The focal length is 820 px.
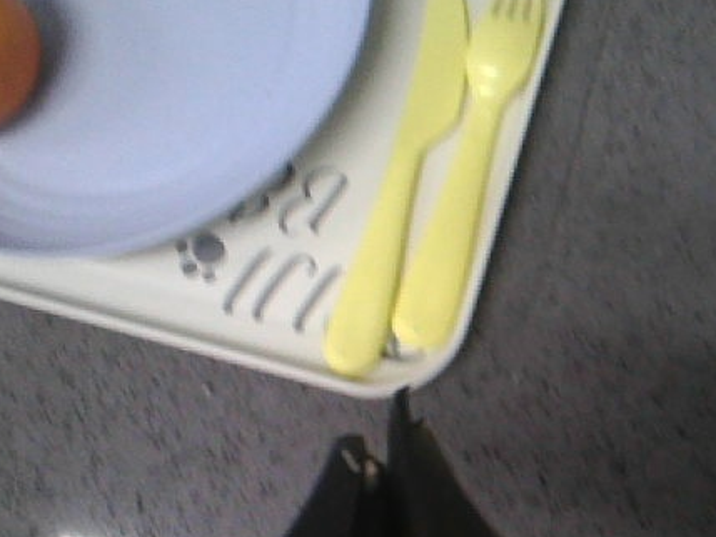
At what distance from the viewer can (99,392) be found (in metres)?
0.312

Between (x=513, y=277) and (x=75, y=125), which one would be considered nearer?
(x=513, y=277)

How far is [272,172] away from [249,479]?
11.2cm

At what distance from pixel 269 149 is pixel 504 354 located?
11.9 centimetres

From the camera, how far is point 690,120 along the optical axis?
30.6 centimetres

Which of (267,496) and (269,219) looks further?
(269,219)

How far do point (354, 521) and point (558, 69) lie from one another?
0.265m

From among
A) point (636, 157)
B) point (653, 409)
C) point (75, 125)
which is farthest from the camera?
point (75, 125)

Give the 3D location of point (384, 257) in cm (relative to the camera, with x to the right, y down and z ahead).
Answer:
(1.0, -0.4, 30.3)

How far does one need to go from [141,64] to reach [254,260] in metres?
0.102

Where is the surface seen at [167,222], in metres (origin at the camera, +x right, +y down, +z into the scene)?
(-0.073, -0.017, 0.315)

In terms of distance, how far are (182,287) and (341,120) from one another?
0.294 ft

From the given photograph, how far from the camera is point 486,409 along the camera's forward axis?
0.291m

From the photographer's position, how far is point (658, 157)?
30.5cm

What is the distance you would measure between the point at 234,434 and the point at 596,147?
172 millimetres

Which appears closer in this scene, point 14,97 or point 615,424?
point 615,424

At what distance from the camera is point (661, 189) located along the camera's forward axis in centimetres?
30.2

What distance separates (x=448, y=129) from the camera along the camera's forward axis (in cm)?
31.1

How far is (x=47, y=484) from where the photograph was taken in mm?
307

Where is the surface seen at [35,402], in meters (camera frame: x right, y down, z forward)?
(-0.122, 0.051, 0.316)

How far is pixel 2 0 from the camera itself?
0.312 m

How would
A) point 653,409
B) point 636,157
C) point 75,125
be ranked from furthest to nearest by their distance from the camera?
point 75,125, point 636,157, point 653,409

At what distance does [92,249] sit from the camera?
1.014 feet
